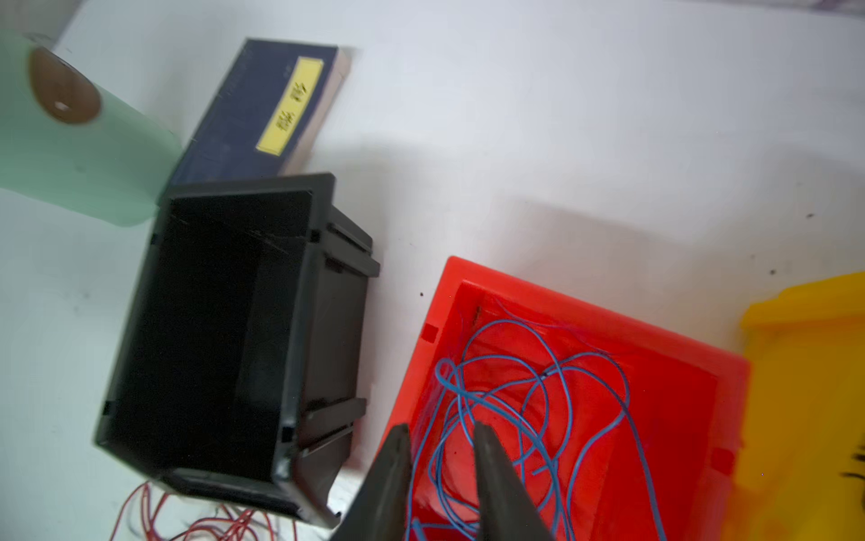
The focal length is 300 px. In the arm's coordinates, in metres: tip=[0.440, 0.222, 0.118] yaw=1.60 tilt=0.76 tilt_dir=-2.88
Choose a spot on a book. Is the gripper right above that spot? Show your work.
Book: at (262, 121)
Going straight down, the gripper lands at: (469, 401)
Gap right in the picture ≈ -0.188 m
Gap up in the picture ≈ 0.219 m
Picture right, in the arm's axes = (cos(yaw), sin(yaw)) = (cos(1.60), sin(1.60)) = (-0.029, 1.000)
Picture up, in the arm's axes = (-sin(yaw), cos(yaw)) = (-1.000, -0.029)
Move = gap right × picture right + gap up × picture up = -0.188 × (-0.029, 1.000) + 0.219 × (-1.000, -0.029) = (-0.214, -0.194) m
Target = tip + move = (0.440, 0.222) + (-0.214, -0.194) = (0.226, 0.028) m
Length of the move = √((-0.214)² + (-0.194)²) = 0.289 m
Lined up (within 0.02 m)? 0.289 ≥ 0.02, so no
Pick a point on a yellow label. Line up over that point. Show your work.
Yellow label: at (307, 68)
Going straight down, the gripper lands at: (469, 401)
Gap right in the picture ≈ -0.144 m
Gap up in the picture ≈ 0.262 m
Picture right, in the arm's axes = (cos(yaw), sin(yaw)) = (cos(1.60), sin(1.60)) = (-0.029, 1.000)
Picture up, in the arm's axes = (-sin(yaw), cos(yaw)) = (-1.000, -0.029)
Move = gap right × picture right + gap up × picture up = -0.144 × (-0.029, 1.000) + 0.262 × (-1.000, -0.029) = (-0.258, -0.152) m
Target = tip + move = (0.440, 0.222) + (-0.258, -0.152) = (0.182, 0.070) m
Length of the move = √((-0.258)² + (-0.152)²) = 0.299 m
Lined up already (within 0.02 m)? 0.299 ≥ 0.02, so no
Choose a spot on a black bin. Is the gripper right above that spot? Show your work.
Black bin: at (232, 408)
Going straight down, the gripper lands at: (469, 401)
Gap right in the picture ≈ -0.178 m
Gap up in the picture ≈ -0.012 m
Picture right, in the arm's axes = (cos(yaw), sin(yaw)) = (cos(1.60), sin(1.60)) = (-0.029, 1.000)
Picture up, in the arm's axes = (-sin(yaw), cos(yaw)) = (-1.000, -0.029)
Move = gap right × picture right + gap up × picture up = -0.178 × (-0.029, 1.000) + (-0.012) × (-1.000, -0.029) = (0.017, -0.178) m
Target = tip + move = (0.440, 0.222) + (0.017, -0.178) = (0.457, 0.044) m
Length of the move = √(0.017² + (-0.178)²) = 0.179 m
Lined up (within 0.02 m)? 0.179 ≥ 0.02, so no
